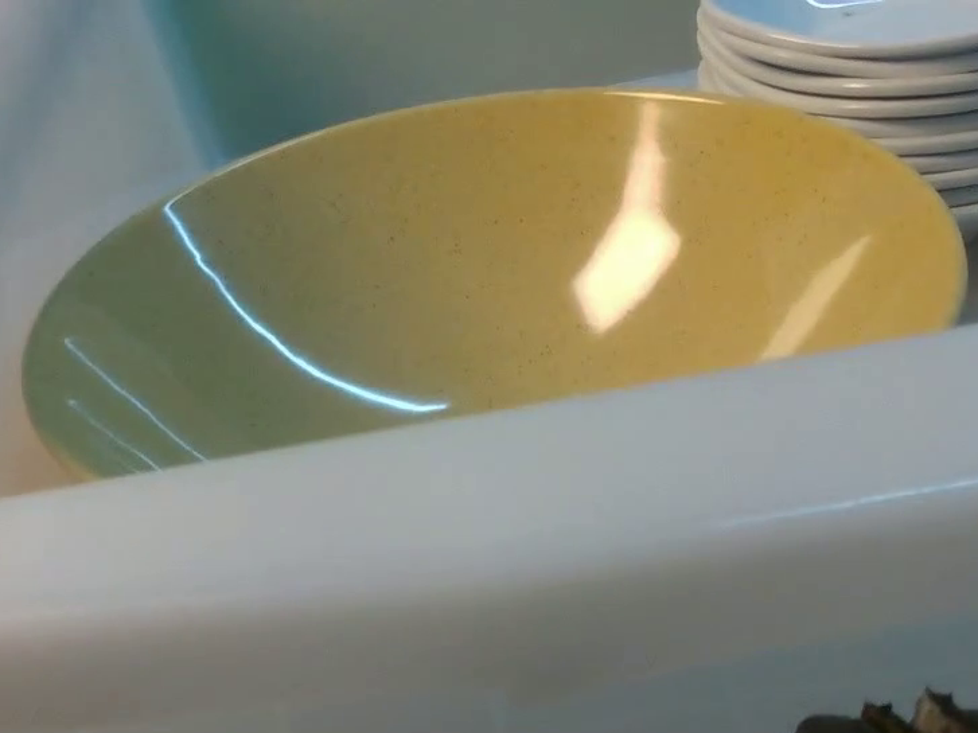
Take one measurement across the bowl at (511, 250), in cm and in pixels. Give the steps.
Actual span: about 21.7 cm
Opposite edges: (31, 333), (918, 178)
Apparent span = sqrt((918 - 31)^2 + (333 - 178)^2) = 900 px
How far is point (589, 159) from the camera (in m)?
0.370
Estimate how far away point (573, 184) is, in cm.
37.3
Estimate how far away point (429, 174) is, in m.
0.380
